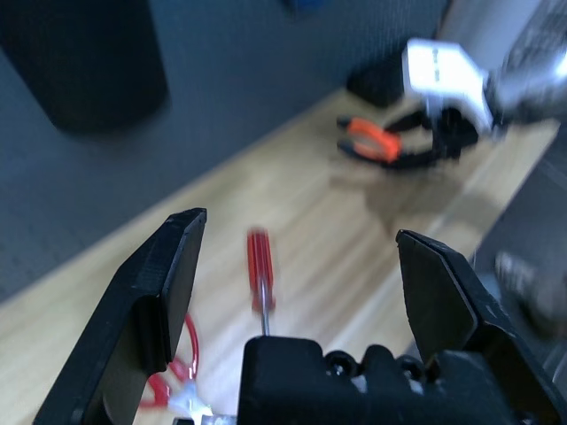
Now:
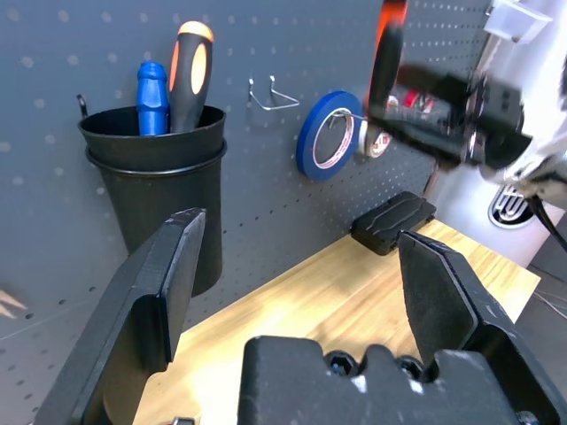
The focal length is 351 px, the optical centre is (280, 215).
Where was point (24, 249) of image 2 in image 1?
out of view
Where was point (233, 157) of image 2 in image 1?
out of view
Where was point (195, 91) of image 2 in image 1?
out of view
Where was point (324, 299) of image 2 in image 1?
[318, 161]
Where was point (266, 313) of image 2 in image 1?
[254, 180]
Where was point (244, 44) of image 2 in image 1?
out of view
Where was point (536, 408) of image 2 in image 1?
on the gripper
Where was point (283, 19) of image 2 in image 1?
out of view
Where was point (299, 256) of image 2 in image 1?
[287, 114]
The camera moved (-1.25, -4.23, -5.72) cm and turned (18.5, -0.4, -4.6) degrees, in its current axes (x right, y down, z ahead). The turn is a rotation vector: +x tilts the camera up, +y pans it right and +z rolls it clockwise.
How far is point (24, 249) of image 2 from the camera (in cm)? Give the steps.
Same point in image 1: out of view, so can't triangulate
Estimated depth ~ 25.5 cm
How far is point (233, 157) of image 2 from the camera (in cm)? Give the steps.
Same point in image 1: out of view, so can't triangulate
Estimated depth ~ 35.6 cm
